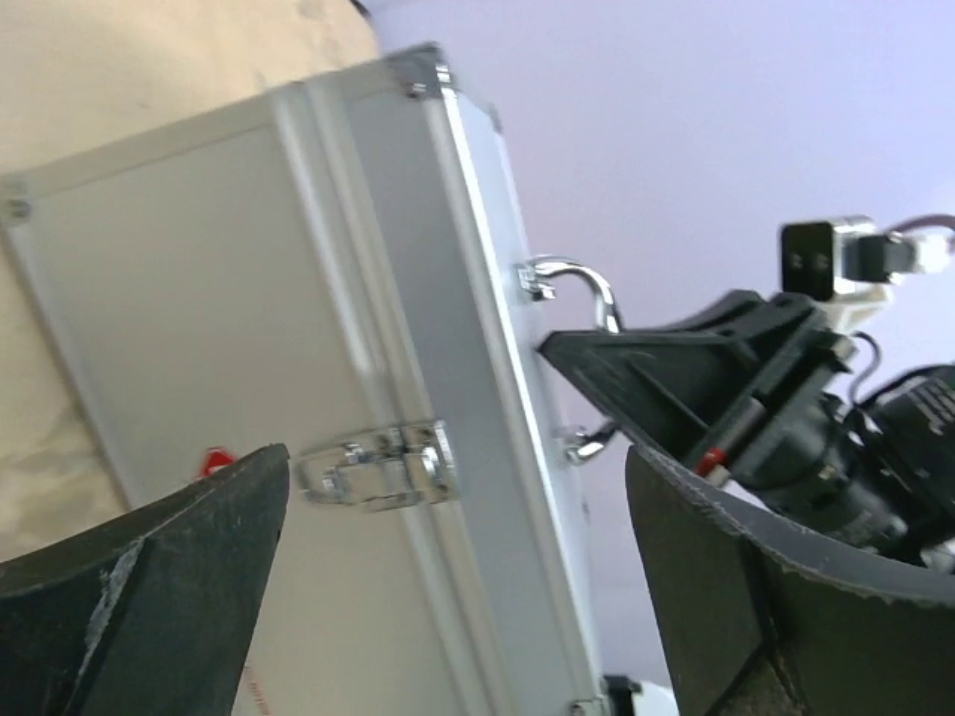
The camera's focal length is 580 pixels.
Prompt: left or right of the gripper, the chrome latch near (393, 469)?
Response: left

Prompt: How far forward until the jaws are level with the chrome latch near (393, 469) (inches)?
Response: 0.7 in

